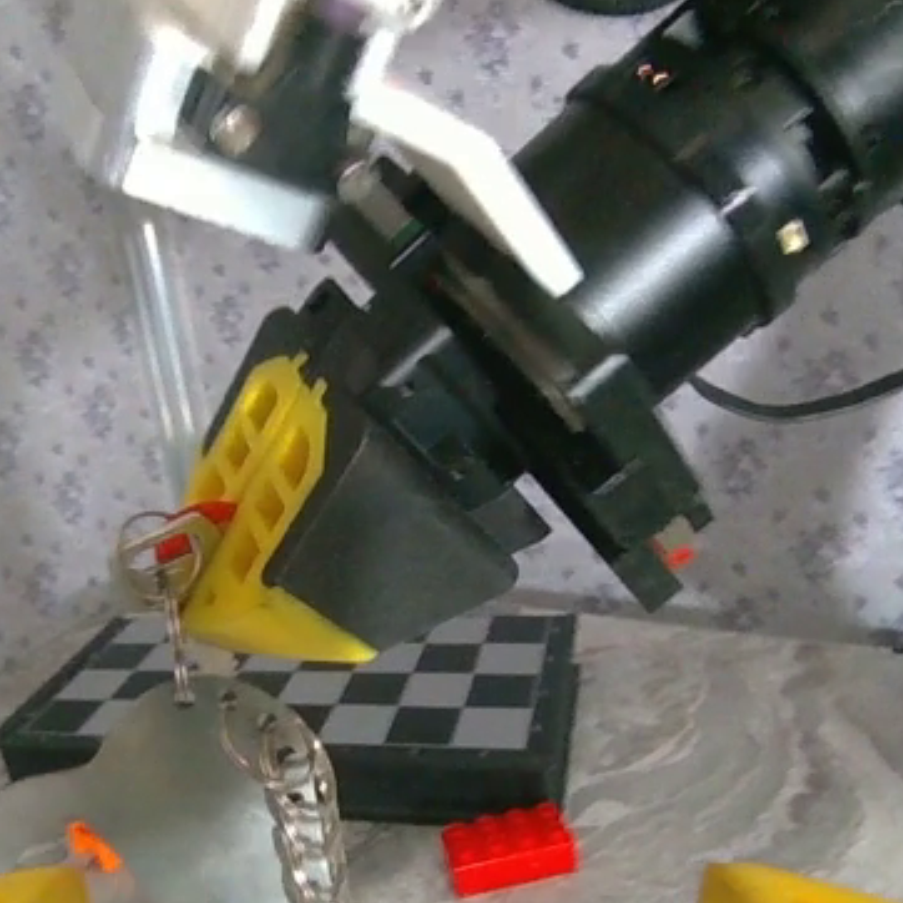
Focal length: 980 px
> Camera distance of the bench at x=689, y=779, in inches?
21.8 in
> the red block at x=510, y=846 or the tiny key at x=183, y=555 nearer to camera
the tiny key
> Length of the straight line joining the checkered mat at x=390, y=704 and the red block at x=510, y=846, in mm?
130 mm
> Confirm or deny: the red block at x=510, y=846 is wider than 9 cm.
no
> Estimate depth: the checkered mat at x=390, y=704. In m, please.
0.593 m
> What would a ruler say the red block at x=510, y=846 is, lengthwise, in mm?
65 mm
